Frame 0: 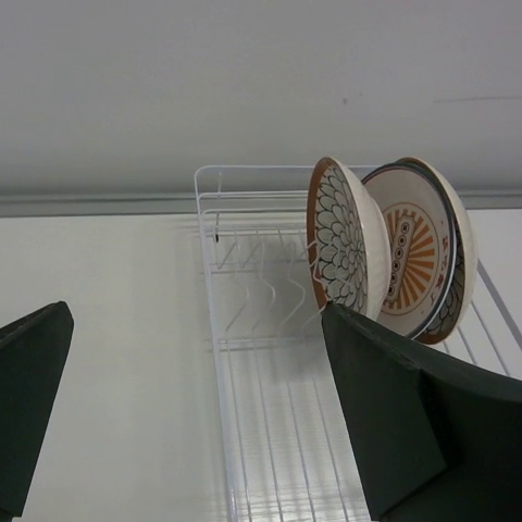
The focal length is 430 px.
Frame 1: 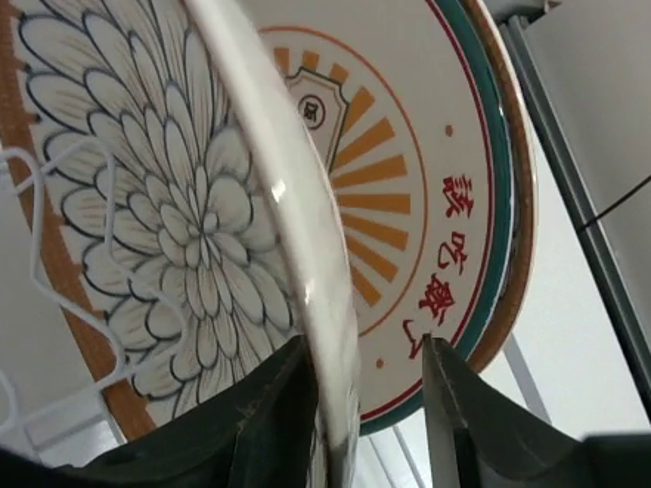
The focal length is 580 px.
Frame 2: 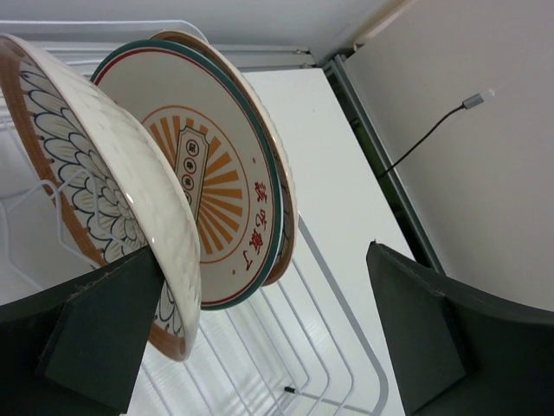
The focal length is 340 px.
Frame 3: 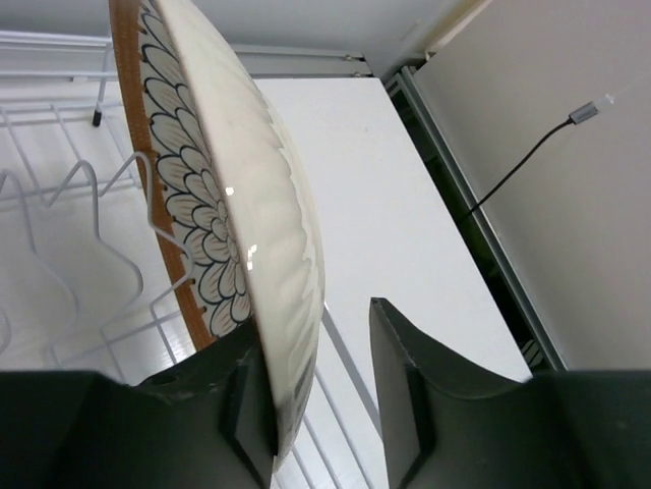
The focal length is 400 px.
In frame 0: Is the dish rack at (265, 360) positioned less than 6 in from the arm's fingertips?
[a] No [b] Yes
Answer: a
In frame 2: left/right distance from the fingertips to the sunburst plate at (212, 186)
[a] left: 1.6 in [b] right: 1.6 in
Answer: a
